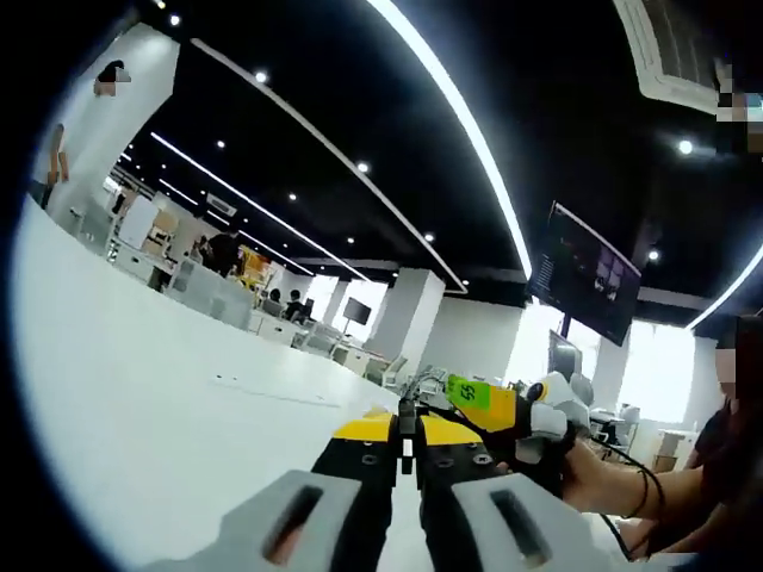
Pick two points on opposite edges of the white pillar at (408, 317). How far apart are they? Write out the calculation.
True size: about 95.4 cm
Edges: (385, 307), (431, 327)
Size in pixels = sqrt((431 - 385)^2 + (327 - 307)^2) = 50 px
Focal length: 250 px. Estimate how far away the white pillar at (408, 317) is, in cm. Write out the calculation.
Depth = focal length * true size / size in pixels = 250 * 95.4 / 50 = 477.0 cm
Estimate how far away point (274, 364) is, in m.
0.603
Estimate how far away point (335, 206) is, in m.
4.033
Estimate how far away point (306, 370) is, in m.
0.726
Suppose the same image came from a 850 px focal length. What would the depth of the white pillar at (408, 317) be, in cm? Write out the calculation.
Depth = focal length * true size / size in pixels = 850 * 95.4 / 50 = 1621.8 cm
